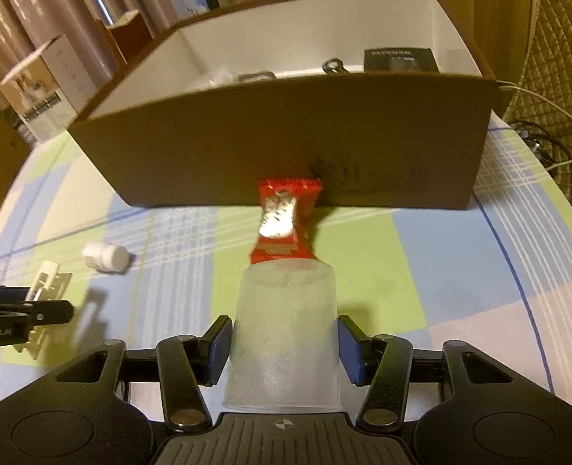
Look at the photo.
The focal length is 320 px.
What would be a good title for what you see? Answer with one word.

Grasping

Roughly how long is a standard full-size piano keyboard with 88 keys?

A standard 88-key piano keyboard is roughly 1.2 metres long.

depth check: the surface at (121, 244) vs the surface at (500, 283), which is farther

That's the surface at (121, 244).

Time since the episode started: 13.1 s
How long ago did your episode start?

13.1 s ago

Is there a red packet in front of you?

Yes, there is a red packet in front of you.

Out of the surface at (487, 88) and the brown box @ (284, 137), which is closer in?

Should be the surface at (487, 88).

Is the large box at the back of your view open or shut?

Open at the top

